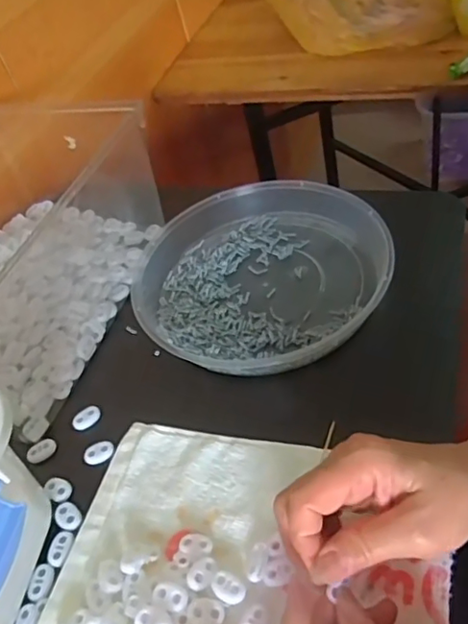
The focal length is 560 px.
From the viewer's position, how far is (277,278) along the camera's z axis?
0.533m

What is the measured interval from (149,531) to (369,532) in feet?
0.544

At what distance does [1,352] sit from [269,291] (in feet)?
0.807

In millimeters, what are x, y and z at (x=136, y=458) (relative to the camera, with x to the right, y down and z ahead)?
(-72, 109, 434)

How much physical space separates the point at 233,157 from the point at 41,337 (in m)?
1.121

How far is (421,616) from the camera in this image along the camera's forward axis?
1.077ft

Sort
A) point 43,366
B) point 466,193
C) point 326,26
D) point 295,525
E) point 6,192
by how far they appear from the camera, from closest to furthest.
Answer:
point 295,525
point 43,366
point 6,192
point 326,26
point 466,193

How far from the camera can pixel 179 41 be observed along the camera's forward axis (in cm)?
101.4

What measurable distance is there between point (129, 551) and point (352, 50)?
0.780m

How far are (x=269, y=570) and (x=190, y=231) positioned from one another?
35.8cm

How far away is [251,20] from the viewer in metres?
1.050

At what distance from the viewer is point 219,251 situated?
57.5cm

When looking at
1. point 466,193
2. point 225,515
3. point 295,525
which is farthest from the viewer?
point 466,193

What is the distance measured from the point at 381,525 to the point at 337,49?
0.775 metres

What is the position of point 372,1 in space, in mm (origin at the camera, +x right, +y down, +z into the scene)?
(207, -465, 800)

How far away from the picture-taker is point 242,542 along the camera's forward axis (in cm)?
37.7

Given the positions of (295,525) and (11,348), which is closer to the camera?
(295,525)

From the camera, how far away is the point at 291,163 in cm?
165.3

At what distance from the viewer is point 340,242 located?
554 millimetres

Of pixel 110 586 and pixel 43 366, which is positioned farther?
pixel 43 366

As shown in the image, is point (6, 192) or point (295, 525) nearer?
point (295, 525)

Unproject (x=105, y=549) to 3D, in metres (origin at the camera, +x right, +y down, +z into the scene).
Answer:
(-0.086, 0.160, 0.396)

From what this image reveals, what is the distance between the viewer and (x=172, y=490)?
1.350 feet
